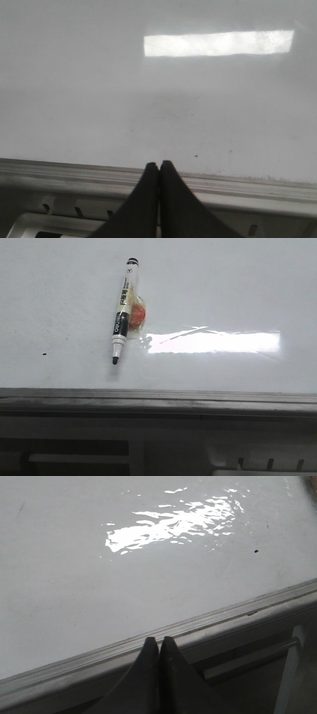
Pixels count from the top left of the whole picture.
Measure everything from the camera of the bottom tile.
I need the actual distance from the rail @ (208, 619) to the spot at pixel (16, 511), not the on-screen one.
approximately 16.9 centimeters

How far into the scene is the rail @ (208, 619), counting from the camera?
approximately 18.8 centimeters

What is the distance between the camera and the spot at pixel (48, 499)?
approximately 19.5 centimeters

What depth would a depth sensor at the camera report for the spot at pixel (16, 511)?
approximately 19.0 centimeters

Please give distance of the spot at pixel (12, 521) from the spot at pixel (204, 507).
approximately 15.4 centimeters

